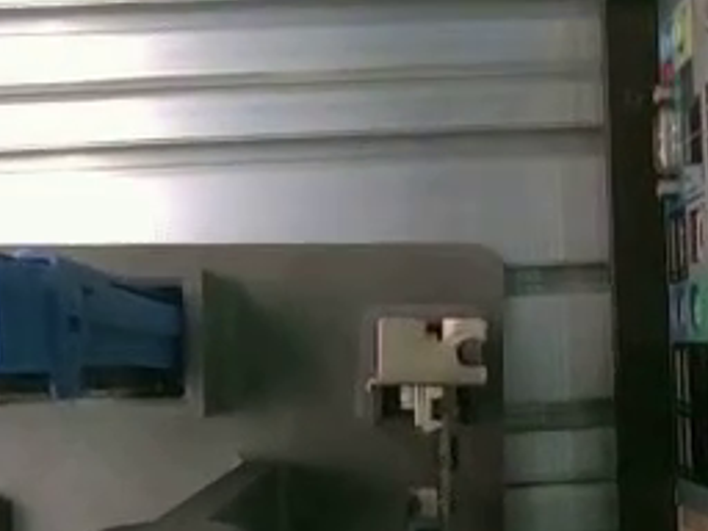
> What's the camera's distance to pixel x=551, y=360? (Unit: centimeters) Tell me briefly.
It's 31.5 cm away.
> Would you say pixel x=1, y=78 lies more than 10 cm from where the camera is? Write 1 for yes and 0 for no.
1
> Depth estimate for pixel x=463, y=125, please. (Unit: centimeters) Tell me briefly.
32.2 cm or so.
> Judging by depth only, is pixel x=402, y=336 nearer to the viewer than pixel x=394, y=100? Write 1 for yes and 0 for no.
1
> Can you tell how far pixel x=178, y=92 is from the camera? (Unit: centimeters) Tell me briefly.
32.7 cm from the camera.
